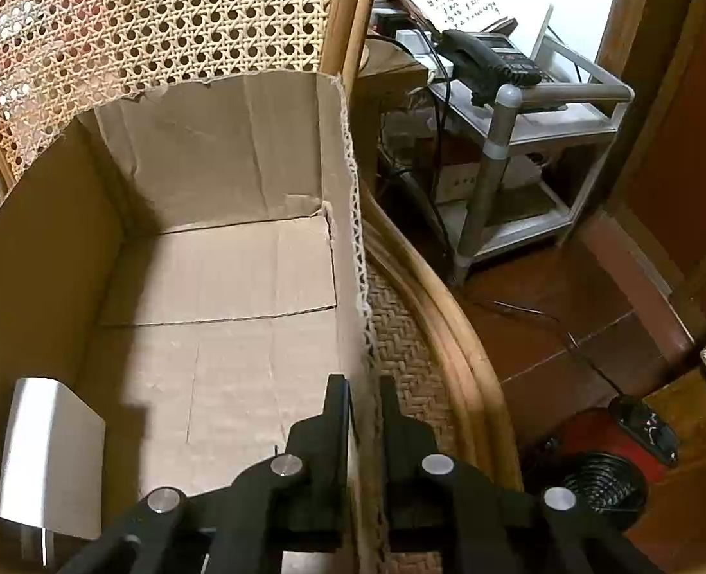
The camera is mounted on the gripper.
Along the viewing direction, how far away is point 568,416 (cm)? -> About 63.0 cm.
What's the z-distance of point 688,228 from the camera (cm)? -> Estimated at 65.2 cm.
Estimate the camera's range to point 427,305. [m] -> 0.225 m.
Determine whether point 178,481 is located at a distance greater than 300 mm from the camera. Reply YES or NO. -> NO
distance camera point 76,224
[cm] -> It's about 18.9 cm away.
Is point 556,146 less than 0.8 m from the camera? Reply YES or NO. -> YES
